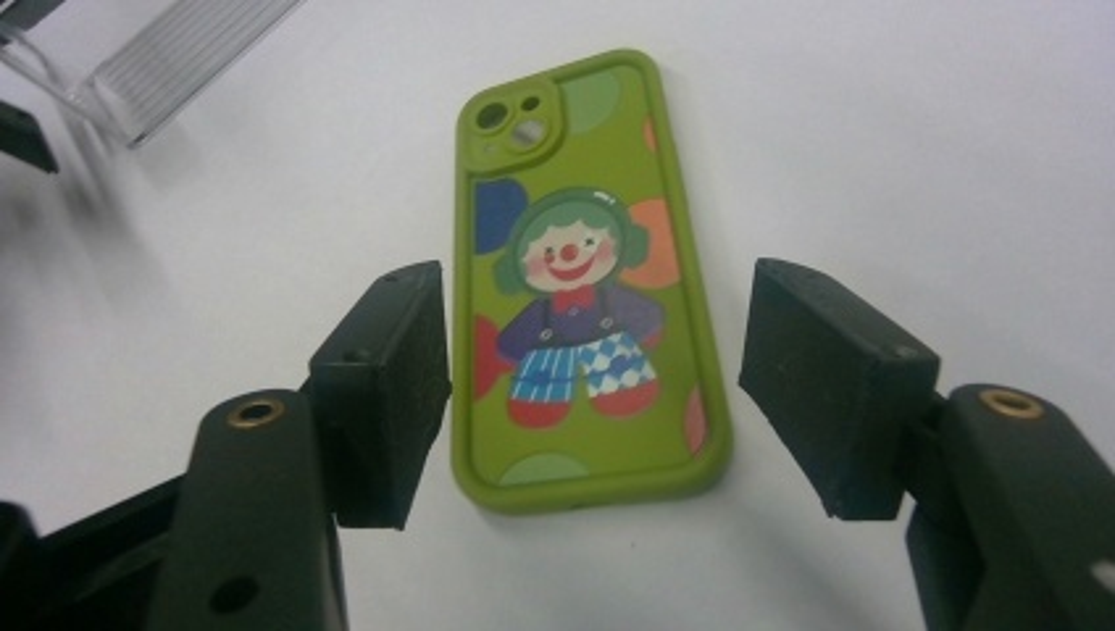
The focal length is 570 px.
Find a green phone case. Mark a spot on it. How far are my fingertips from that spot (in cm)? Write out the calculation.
Where the fingertips would meet: at (601, 348), depth ≈ 11.2 cm
Green phone case: at (587, 282), depth ≈ 17.0 cm
Forward = object depth - fingertip depth = 17.0 - 11.2 = 5.8 cm
Right of the fingertips ≈ 0.0 cm
Down from the fingertips ≈ -1.6 cm
Total distance = sqrt(forward^2 + right^2 + down^2) = sqrt(5.8^2 + 0.0^2 + (-1.6)^2) = 6.0 cm
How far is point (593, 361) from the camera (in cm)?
15.8
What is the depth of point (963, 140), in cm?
16.2
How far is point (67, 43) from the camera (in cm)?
36.8
